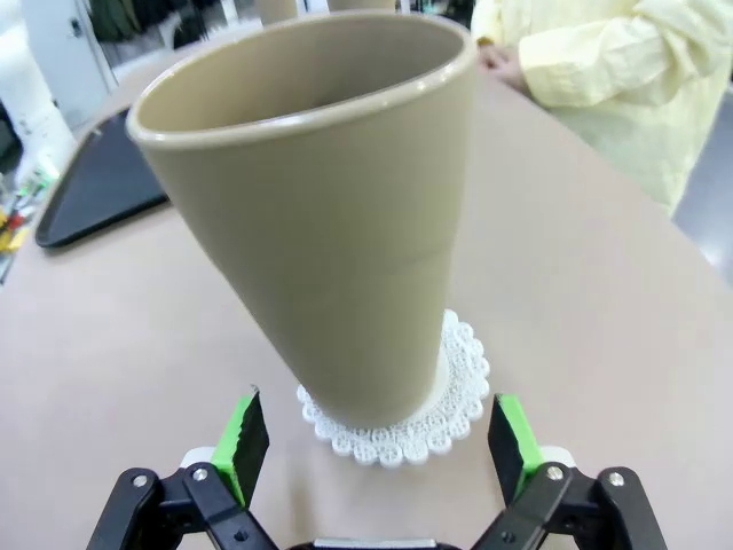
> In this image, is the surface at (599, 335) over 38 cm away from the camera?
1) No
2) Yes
1)
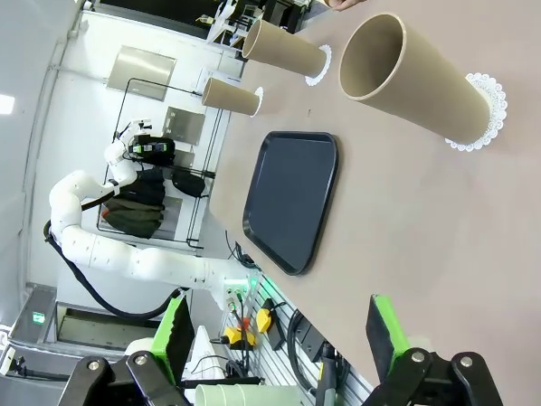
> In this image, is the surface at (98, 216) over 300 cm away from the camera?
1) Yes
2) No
1)
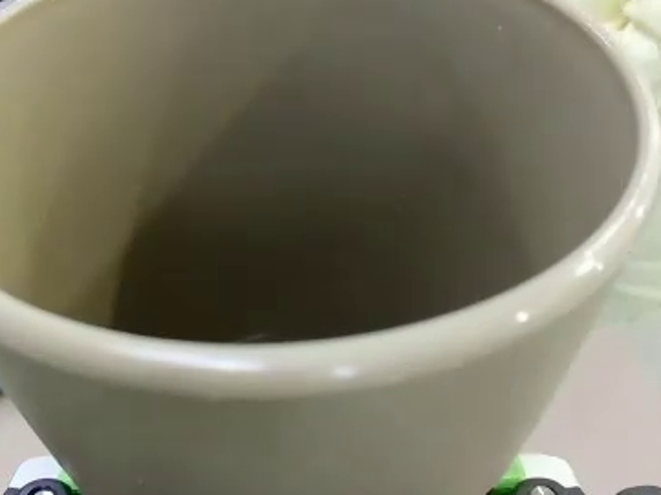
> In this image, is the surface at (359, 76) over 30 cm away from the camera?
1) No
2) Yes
1)
